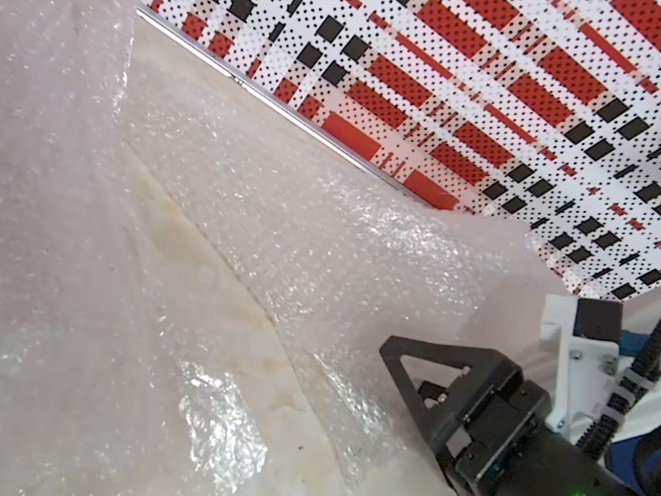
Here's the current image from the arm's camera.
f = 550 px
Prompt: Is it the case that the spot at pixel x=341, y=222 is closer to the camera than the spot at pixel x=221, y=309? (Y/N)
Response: N.

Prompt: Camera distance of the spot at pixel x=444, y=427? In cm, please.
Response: 31.9 cm.

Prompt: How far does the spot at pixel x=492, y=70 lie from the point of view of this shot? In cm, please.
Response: 53.7 cm.

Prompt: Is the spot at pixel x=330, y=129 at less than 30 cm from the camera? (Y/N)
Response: N.

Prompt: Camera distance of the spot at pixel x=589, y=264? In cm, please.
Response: 70.1 cm.

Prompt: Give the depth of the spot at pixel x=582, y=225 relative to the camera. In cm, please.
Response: 65.9 cm.

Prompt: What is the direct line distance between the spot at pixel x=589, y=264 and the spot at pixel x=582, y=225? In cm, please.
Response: 6.4 cm.

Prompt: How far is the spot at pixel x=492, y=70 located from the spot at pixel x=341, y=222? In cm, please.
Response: 20.0 cm.

